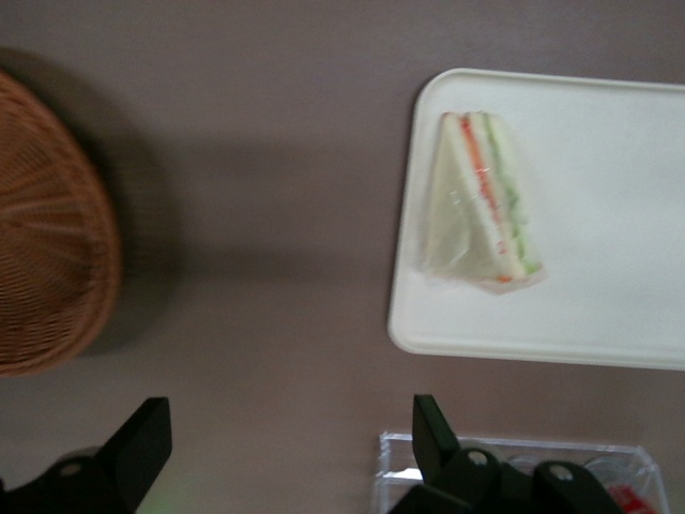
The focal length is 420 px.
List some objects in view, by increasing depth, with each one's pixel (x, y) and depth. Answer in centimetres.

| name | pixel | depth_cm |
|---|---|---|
| wrapped sandwich | [476, 228] | 35.3 |
| white tray | [603, 186] | 37.2 |
| brown wicker basket | [60, 255] | 38.6 |
| clear plastic container | [633, 467] | 49.1 |

